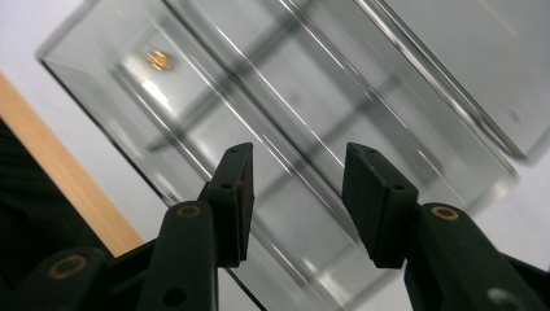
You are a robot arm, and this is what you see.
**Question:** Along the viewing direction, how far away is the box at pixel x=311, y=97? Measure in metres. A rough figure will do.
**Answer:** The camera is 0.16 metres from the box at pixel x=311, y=97.

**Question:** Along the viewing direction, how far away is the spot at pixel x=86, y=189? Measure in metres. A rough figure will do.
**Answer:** The camera is 0.19 metres from the spot at pixel x=86, y=189.

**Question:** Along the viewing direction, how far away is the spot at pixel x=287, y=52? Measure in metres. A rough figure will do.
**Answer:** The camera is 0.16 metres from the spot at pixel x=287, y=52.

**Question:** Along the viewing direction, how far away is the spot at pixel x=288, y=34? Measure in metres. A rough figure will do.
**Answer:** The camera is 0.16 metres from the spot at pixel x=288, y=34.

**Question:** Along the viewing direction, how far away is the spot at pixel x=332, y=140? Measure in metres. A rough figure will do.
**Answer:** The camera is 0.16 metres from the spot at pixel x=332, y=140.

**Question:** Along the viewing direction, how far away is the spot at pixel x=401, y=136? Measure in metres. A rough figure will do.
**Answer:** The camera is 0.16 metres from the spot at pixel x=401, y=136.

